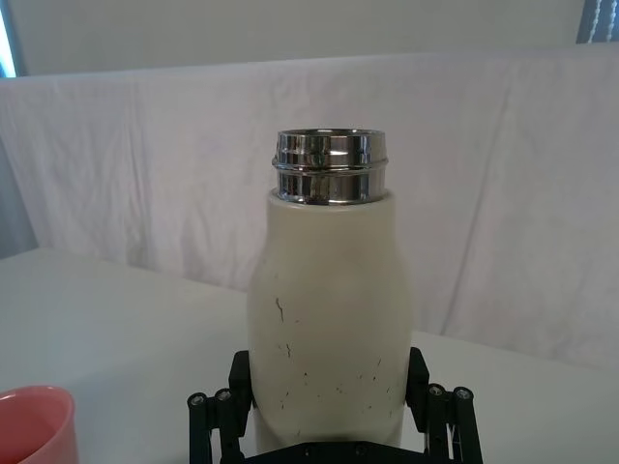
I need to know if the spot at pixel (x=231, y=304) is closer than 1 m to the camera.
yes
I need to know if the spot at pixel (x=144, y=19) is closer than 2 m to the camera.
yes
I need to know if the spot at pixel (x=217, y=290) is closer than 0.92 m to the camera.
yes
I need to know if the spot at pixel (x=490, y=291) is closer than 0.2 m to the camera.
no
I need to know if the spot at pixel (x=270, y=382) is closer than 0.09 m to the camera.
no
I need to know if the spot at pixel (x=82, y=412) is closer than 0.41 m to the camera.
yes
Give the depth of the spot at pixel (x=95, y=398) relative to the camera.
roughly 0.34 m
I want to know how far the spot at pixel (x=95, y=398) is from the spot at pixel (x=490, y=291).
roughly 0.43 m
